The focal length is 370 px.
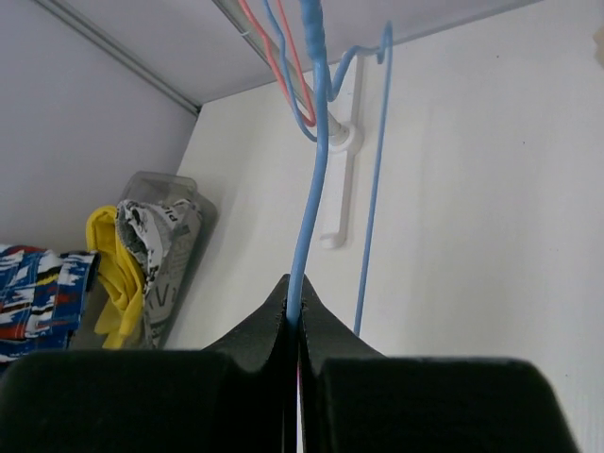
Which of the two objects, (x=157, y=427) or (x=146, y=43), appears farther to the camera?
(x=146, y=43)

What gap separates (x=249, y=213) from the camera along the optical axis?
69.6 cm

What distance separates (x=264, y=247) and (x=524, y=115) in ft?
1.380

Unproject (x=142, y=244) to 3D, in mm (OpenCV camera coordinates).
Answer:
(-285, 27, 657)

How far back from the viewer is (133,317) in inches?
24.55

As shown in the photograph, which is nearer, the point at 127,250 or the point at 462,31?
the point at 462,31

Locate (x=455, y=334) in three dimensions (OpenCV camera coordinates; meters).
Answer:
(0.168, 0.115, 0.403)

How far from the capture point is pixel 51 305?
22.93 inches

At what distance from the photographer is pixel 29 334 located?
0.563m

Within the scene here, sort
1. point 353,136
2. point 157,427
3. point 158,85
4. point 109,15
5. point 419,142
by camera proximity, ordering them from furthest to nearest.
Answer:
point 158,85 > point 109,15 > point 353,136 > point 419,142 > point 157,427

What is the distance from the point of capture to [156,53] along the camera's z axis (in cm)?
85.4

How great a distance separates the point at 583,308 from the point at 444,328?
0.431ft

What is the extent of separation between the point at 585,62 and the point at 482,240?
0.784ft

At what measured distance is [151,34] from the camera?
0.799 meters

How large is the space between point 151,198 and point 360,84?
559 mm

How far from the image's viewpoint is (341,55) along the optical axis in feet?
2.351

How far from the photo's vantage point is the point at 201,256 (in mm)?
738
